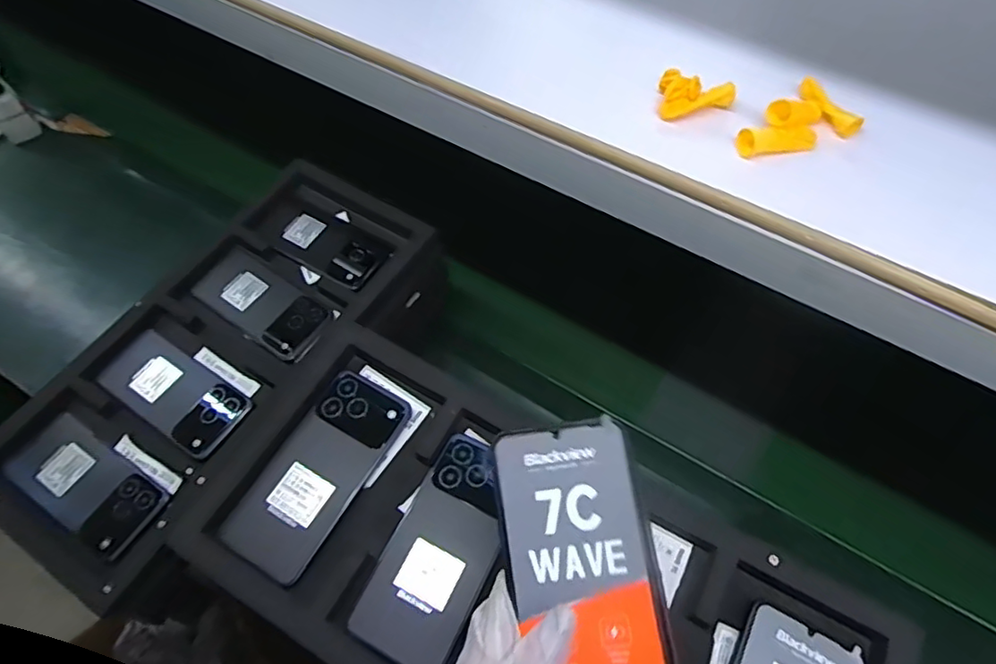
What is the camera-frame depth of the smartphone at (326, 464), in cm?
46.9
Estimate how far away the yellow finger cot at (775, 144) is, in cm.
43.9
